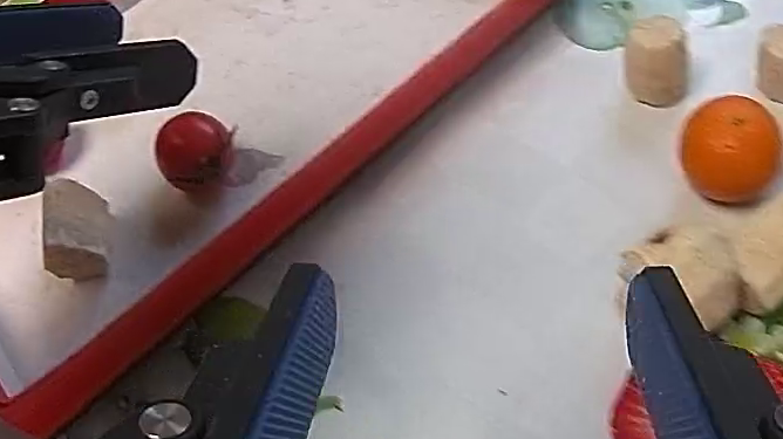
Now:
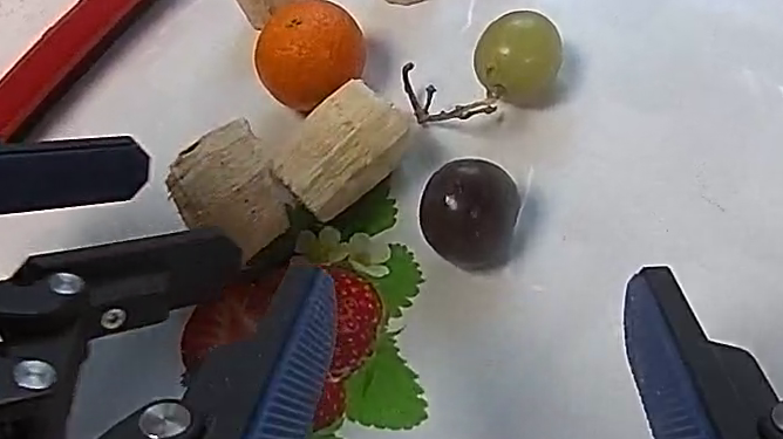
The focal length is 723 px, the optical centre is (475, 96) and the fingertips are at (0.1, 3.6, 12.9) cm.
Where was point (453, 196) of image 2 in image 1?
out of view
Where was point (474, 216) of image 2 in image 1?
out of view
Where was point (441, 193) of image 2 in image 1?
out of view
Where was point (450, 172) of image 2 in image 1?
out of view
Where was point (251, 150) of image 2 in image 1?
[723, 248]
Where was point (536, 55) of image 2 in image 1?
out of view
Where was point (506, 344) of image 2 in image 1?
out of view
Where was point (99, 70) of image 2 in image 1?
[449, 114]
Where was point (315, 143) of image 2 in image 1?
[775, 246]
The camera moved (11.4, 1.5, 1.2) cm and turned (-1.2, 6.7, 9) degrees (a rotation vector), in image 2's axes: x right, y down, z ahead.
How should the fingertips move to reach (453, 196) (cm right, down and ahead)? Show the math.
Match in image 1: out of view, so can't triangulate
Depth: about 18.0 cm
Right of the camera = (x - centre x) * depth / focal length = (453 - 475) * 18.0 / 723 = -0.5 cm
Down from the camera = (y - centre y) * depth / focal length = (196 - 96) * 18.0 / 723 = 2.5 cm
Offset = (right, down, depth) - fingertips = (-0.5, 2.5, 18.0) - (0.1, 3.6, 12.9) = (-0.6, -1.1, 5.1) cm
Between the fingers? no
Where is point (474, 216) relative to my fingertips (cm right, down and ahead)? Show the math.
Match in image 1: out of view, so can't triangulate
Depth: about 17.7 cm
Right of the camera = (x - centre x) * depth / focal length = (474 - 475) * 17.7 / 723 = 0.0 cm
Down from the camera = (y - centre y) * depth / focal length = (216 - 96) * 17.7 / 723 = 2.9 cm
Offset = (right, down, depth) - fingertips = (0.0, 2.9, 17.7) - (0.1, 3.6, 12.9) = (-0.1, -0.7, 4.8) cm
Between the fingers? no
